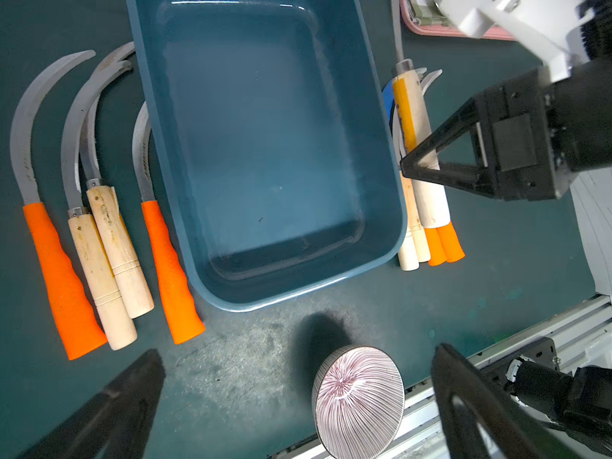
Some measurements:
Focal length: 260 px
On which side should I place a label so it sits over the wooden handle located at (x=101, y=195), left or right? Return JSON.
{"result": "left"}
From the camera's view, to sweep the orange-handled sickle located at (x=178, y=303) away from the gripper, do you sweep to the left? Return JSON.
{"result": "yes"}
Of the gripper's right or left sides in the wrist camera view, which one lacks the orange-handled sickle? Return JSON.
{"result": "right"}
